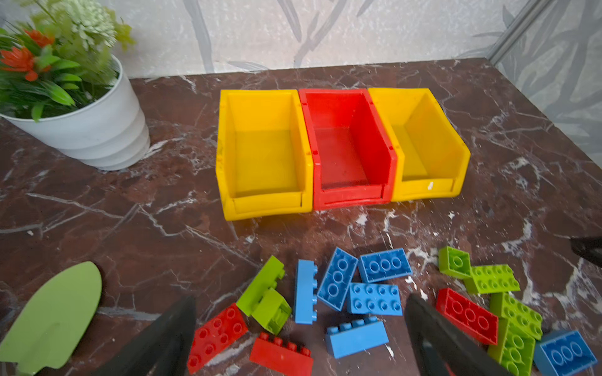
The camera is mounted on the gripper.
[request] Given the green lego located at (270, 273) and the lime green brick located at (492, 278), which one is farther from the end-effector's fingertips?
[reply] The lime green brick.
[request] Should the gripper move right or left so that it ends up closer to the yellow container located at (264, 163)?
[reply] Left.
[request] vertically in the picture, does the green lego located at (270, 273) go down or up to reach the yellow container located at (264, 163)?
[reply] Up.
